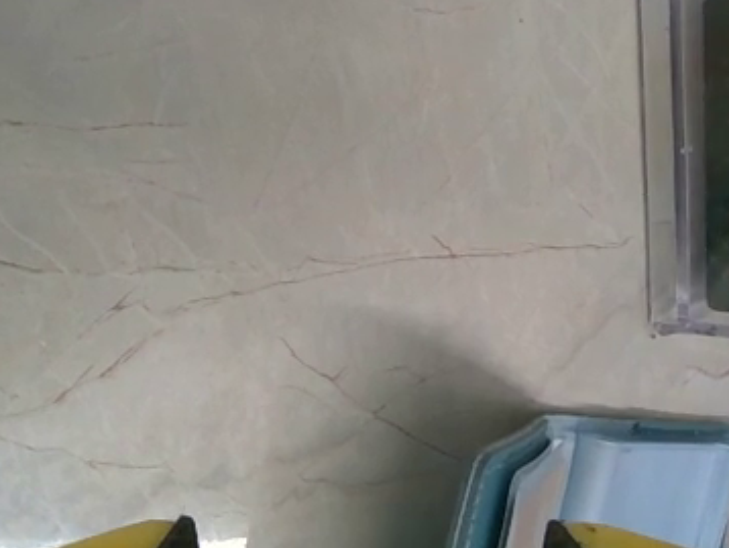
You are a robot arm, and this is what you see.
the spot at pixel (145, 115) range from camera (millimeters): 139
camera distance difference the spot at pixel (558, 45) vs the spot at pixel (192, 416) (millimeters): 36
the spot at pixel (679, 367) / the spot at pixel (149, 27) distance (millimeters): 181
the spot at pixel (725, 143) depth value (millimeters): 208
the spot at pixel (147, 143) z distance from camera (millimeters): 140
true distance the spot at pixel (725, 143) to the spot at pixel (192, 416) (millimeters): 152
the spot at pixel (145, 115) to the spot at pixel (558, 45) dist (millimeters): 103
